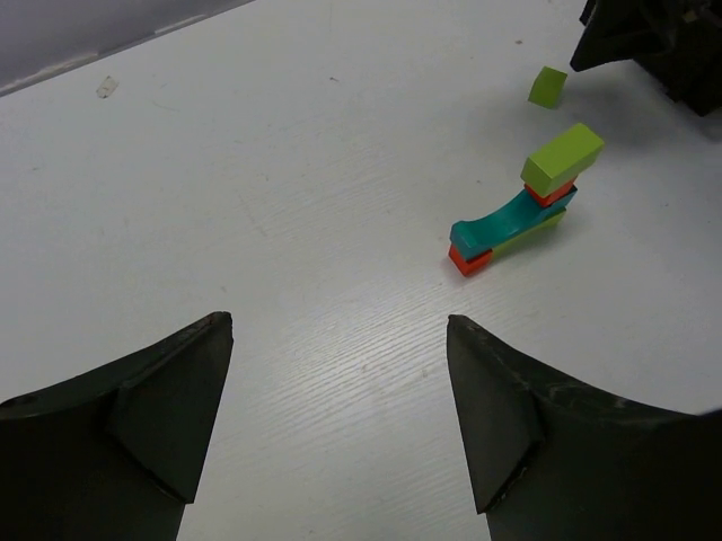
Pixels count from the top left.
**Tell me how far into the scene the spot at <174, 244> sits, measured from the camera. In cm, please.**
42.0 centimeters

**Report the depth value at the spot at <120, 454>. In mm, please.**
82 millimeters

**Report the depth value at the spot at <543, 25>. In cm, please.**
48.3 centimeters

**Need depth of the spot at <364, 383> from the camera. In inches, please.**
14.0 inches

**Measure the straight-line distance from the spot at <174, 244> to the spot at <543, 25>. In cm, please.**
45.7 centimeters

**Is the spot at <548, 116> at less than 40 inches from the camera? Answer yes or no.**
yes

